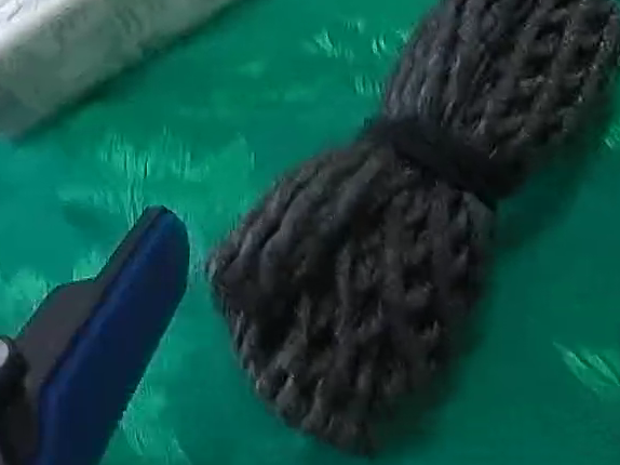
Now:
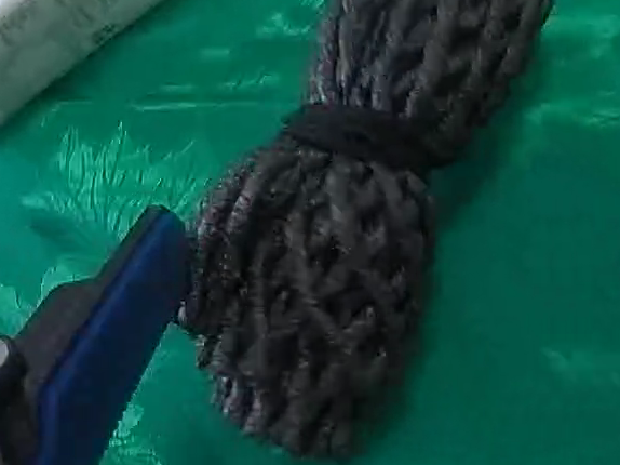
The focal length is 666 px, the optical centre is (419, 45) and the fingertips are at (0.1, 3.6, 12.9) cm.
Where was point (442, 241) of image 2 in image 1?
[493, 251]
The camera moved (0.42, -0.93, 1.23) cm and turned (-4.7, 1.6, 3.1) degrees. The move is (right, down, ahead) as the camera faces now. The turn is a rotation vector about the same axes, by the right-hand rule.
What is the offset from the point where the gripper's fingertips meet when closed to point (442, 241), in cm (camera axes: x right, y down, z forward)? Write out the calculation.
Match in image 1: (493, 251)
Lens distortion: small
Without the rotation = (493, 251) rotated by (4.7, -1.6, -3.1) degrees = (482, 188)
Disparity in y = 188 − 241 = -53 px
Pixels from centre = 188 − 45 = 143 px
Depth = (focal length × move down − pixels from centre × move ahead) / disparity = (666 × (-0.93) − 143 × 1.23) / (-53) = (-619.38 − 175.89) / (-53) = -795.27 / (-53) = 15.0 cm
Right of the camera ≈ 0.5 cm
Down from the camera ≈ 4.6 cm
Offset = (right, down, depth) − fingertips = (0.5, 4.6, 15.0) − (0.1, 3.6, 12.9) = (0.4, 1.0, 2.1) cm
Between the fingers? no
